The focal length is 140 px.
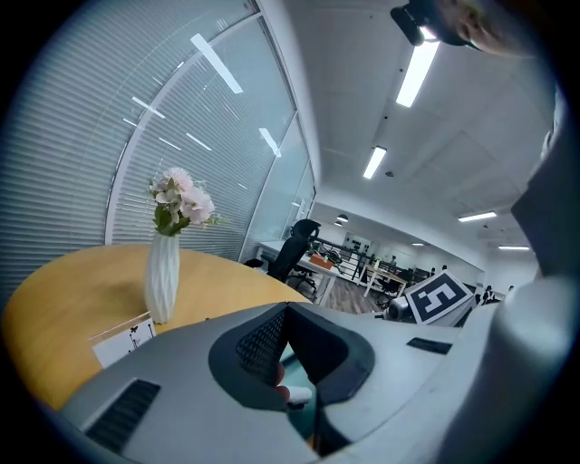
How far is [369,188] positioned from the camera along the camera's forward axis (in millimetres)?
3848

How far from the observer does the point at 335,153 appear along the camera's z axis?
128.15 inches

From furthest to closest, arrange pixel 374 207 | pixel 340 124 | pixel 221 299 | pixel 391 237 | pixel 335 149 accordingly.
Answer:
pixel 391 237, pixel 374 207, pixel 335 149, pixel 340 124, pixel 221 299

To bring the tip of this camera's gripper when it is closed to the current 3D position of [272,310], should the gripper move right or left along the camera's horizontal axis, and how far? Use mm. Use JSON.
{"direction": "left", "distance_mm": 22}

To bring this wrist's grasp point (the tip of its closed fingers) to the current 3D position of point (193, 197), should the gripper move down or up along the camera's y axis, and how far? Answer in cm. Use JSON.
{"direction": "up", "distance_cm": 11.5}

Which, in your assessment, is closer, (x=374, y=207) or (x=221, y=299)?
(x=221, y=299)

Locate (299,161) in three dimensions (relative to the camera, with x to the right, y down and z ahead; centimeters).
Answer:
(14.2, -112.1, 202.0)

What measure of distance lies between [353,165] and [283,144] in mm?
2910

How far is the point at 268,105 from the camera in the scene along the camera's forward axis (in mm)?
919

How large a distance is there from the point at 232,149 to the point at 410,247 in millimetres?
5892

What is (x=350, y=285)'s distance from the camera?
4.005 meters

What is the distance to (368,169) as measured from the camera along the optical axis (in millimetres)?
2658

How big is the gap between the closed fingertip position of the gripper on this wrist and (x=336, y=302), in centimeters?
302.1

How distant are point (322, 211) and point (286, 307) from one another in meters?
4.602

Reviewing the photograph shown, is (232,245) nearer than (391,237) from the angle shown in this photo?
Yes

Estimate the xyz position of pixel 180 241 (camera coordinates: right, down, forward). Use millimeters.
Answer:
(-665, 55, 700)

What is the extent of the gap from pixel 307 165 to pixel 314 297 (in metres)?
2.509

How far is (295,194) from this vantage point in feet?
7.907

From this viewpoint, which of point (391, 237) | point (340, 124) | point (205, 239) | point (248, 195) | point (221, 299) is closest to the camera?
point (221, 299)

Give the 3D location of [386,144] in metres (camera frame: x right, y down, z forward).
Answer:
(2.183, -2.007, 2.419)

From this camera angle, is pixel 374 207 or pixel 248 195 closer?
pixel 248 195

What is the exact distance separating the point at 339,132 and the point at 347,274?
4.005 metres

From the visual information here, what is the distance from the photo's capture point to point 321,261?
156.7 cm

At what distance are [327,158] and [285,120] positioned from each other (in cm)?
273.8

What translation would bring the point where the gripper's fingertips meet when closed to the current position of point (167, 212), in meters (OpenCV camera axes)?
(-0.215, -0.087, 0.073)

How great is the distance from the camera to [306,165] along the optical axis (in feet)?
7.882

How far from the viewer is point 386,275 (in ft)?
10.729
